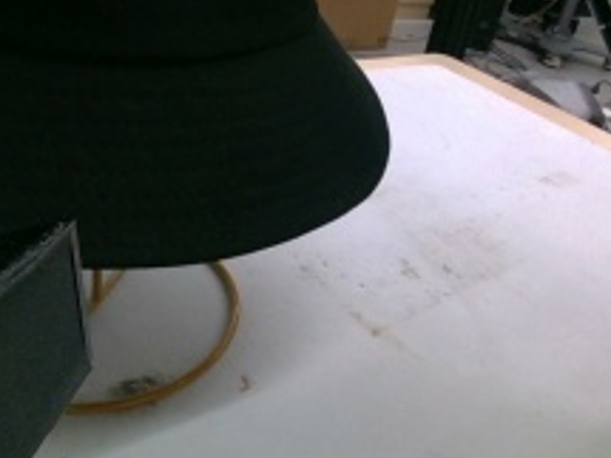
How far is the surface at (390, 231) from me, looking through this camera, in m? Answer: Roughly 0.480 m
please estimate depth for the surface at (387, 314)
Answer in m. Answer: Roughly 0.395 m
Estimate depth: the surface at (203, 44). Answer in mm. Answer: Roughly 211 mm
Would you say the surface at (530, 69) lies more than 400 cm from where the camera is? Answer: No
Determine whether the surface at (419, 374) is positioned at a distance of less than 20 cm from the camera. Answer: No
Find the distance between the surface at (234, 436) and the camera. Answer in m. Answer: Roughly 0.298 m
